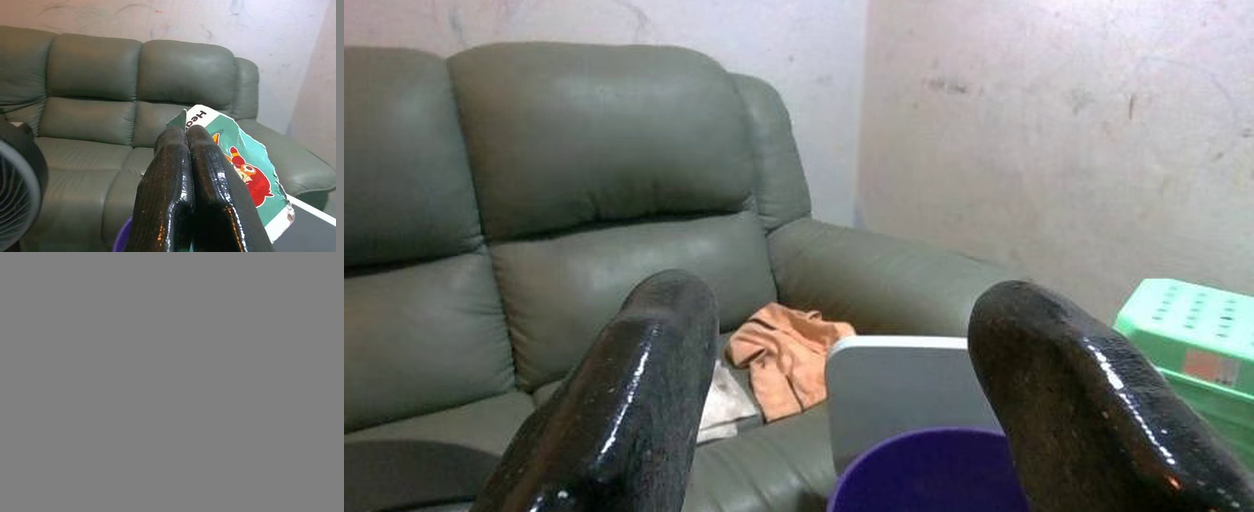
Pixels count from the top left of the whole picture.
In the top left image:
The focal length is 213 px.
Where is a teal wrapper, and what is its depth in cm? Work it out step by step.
Location: (243, 166)
Edge pixels: (201, 105), (290, 224)
Size in pixels = √((290 − 201)² + (224 − 105)²) = 149 px
Actual size ≈ 8.4 cm
Distance = focal length × actual size ÷ size in pixels = 213 × 8.4 ÷ 149 = 12.0 cm
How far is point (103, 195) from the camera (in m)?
0.73
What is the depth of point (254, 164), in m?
0.12
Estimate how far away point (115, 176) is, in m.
0.83
